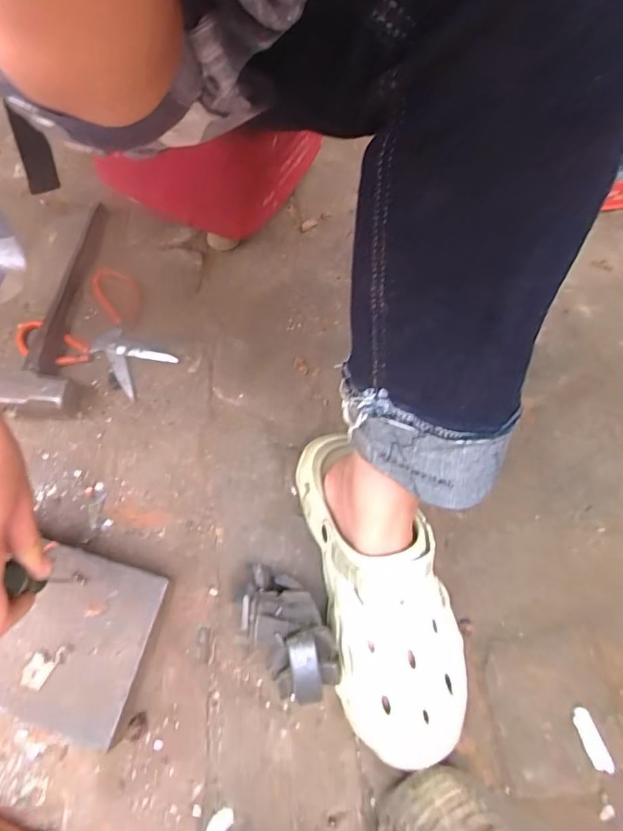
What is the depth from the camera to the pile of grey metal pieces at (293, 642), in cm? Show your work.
Edge pixels: (245, 568), (323, 694)
Actual size across the view ≈ 12.8 cm
Size in pixels = √((323 - 245)² + (694 - 568)²) = 148 px
Focal length ≈ 470 px
Depth = focal length · actual size / size in pixels = 470 · 12.8 / 148 = 40.6 cm
